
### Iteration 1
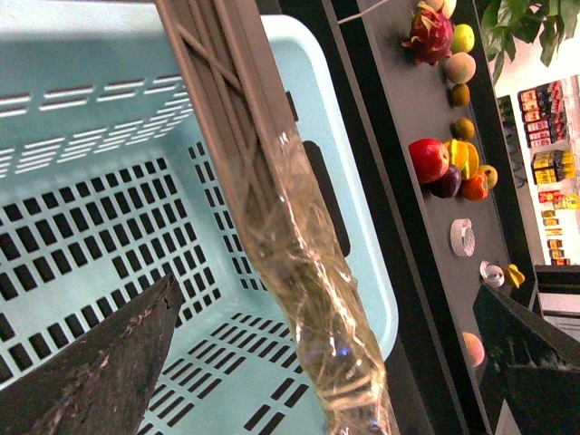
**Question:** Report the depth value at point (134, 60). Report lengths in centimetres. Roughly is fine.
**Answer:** about 18 cm

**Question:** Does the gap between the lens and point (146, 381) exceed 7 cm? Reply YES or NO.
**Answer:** YES

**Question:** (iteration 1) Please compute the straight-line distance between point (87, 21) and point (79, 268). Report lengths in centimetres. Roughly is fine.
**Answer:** about 23 cm


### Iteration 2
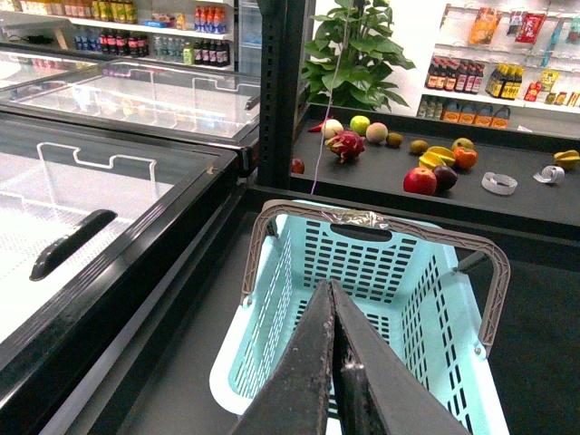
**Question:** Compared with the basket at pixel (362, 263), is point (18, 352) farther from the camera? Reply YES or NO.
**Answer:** NO

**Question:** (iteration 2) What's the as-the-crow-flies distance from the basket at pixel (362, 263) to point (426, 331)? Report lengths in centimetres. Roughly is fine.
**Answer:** about 17 cm

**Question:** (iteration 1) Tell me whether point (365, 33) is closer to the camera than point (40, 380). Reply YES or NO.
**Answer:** NO

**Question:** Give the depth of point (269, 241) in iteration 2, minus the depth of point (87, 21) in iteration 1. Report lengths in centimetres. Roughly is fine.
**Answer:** 38 cm

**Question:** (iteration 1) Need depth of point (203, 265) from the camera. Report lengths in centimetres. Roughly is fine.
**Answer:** about 41 cm

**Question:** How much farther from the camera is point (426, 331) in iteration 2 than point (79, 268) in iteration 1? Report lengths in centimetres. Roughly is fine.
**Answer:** 23 cm

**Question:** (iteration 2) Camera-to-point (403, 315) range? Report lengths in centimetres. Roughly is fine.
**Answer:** about 67 cm

